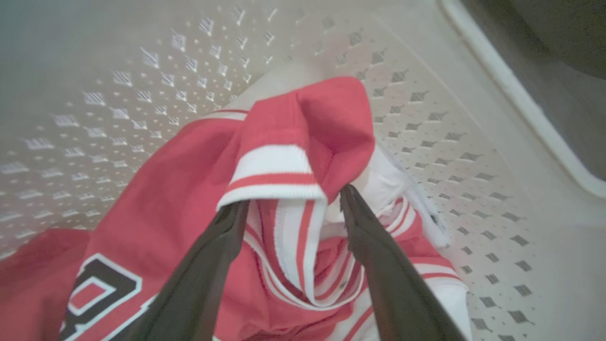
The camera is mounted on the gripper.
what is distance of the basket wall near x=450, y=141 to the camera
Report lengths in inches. 4.3 inches
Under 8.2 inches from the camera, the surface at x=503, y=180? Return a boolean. True
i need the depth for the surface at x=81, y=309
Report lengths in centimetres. 9.8 centimetres
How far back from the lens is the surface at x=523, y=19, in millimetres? 199 millimetres
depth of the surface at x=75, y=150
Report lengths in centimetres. 9.7 centimetres
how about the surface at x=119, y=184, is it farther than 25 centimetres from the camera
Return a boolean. False
